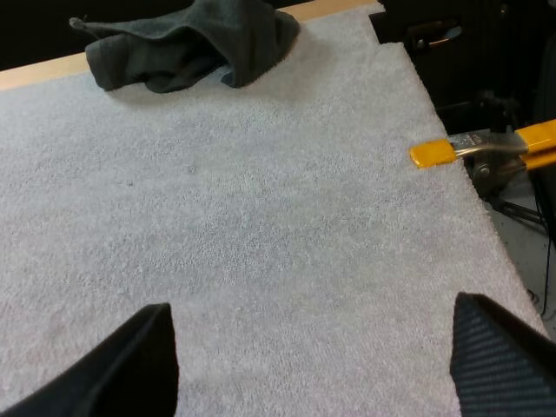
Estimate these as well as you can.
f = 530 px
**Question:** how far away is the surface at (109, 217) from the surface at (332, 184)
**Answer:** 206 mm

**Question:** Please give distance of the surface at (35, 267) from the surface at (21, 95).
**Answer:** 311 mm

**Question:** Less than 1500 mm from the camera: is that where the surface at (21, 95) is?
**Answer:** Yes

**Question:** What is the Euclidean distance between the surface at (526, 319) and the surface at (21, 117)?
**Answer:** 583 mm

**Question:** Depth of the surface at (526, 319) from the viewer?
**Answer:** 349 mm

